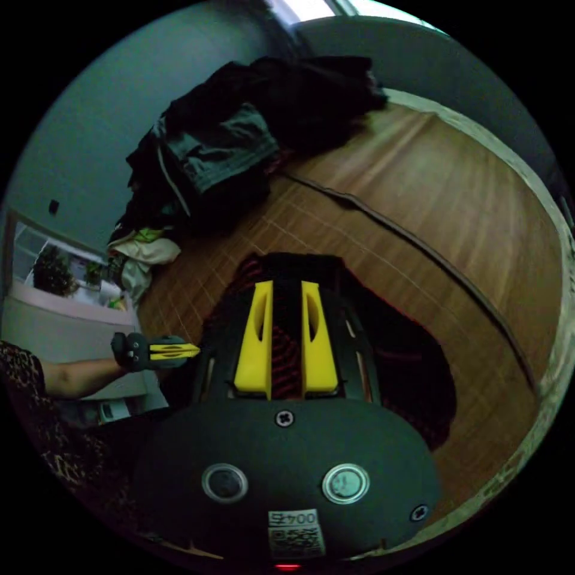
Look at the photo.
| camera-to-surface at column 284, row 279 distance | 31 cm. |
